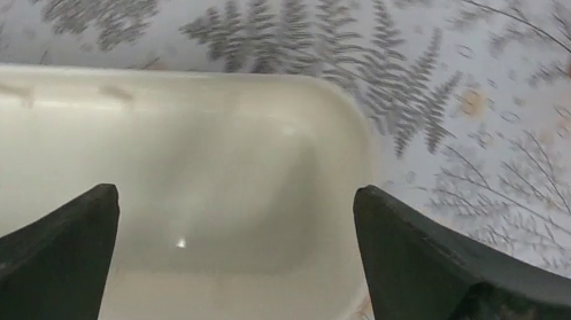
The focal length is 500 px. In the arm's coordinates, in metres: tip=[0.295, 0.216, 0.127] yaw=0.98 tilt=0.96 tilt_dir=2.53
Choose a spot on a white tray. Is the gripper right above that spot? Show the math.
White tray: at (231, 151)
Spot straight below the gripper: (231, 187)
Gap right in the image ~ -0.001 m
Gap up in the image ~ 0.019 m
Image right, in the arm's axes = (cos(yaw), sin(yaw)) = (cos(0.98), sin(0.98)) = (0.557, 0.830)
Image up, in the arm's axes = (-sin(yaw), cos(yaw)) = (-0.830, 0.557)
Move = gap right * image right + gap up * image up = -0.001 * (0.557, 0.830) + 0.019 * (-0.830, 0.557) = (-0.016, 0.010) m
New position = tip + move = (0.295, 0.216) + (-0.016, 0.010) = (0.279, 0.226) m
Distance to move = sqrt((-0.016)**2 + 0.010**2) = 0.019 m
Lined up (within 0.02 m)? 0.019 < 0.02, so yes
